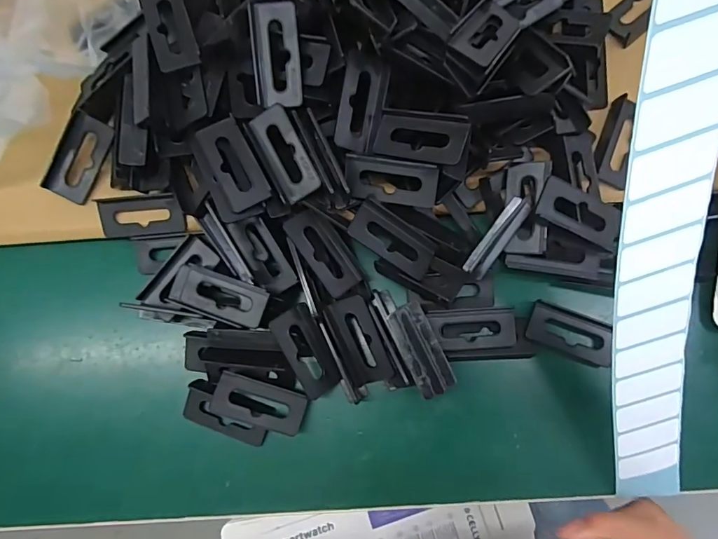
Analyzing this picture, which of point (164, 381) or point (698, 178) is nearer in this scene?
point (698, 178)

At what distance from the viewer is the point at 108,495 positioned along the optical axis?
0.26 meters

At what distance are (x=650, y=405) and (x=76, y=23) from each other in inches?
14.36

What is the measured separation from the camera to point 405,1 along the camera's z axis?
215mm

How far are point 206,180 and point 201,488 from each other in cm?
16.5

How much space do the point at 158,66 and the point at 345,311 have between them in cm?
15.2

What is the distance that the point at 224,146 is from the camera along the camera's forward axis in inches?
9.25

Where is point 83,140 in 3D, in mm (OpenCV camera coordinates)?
(-152, -71, 261)

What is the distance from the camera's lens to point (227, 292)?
243mm

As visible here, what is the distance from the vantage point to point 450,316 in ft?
0.78

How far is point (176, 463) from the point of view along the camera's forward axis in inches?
9.88

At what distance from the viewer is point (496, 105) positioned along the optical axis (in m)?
0.21

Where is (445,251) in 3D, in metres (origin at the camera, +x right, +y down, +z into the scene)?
(0.048, -0.010, 0.242)

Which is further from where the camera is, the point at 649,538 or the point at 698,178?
the point at 649,538

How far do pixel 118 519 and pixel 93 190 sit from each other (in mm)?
183

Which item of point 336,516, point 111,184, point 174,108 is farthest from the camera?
point 336,516

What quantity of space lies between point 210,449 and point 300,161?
0.17 metres

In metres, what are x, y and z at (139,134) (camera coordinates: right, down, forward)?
(-0.109, -0.067, 0.233)

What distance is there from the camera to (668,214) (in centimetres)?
14.4

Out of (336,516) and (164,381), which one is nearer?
(164,381)

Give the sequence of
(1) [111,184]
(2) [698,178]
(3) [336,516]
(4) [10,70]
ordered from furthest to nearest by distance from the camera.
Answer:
(3) [336,516], (1) [111,184], (4) [10,70], (2) [698,178]

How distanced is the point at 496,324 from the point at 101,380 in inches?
8.93

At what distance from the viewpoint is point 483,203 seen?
243mm
